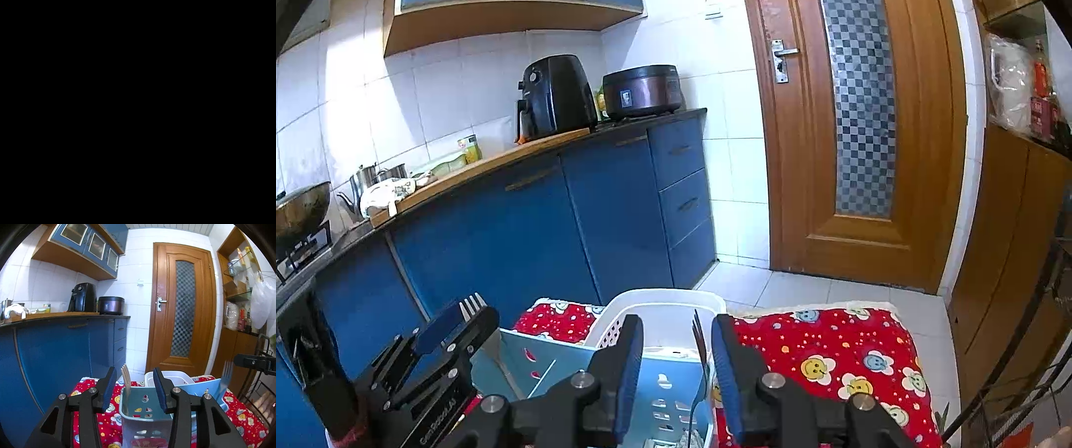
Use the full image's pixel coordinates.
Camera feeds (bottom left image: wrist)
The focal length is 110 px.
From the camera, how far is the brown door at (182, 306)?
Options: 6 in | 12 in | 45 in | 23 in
45 in
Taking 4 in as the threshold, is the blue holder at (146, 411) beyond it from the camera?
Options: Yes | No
Yes
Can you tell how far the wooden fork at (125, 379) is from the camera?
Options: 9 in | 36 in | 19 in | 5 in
5 in
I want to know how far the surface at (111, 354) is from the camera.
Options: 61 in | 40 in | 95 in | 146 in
40 in
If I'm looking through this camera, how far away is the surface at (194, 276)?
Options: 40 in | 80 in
40 in
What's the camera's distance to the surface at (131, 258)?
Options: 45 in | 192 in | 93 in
45 in
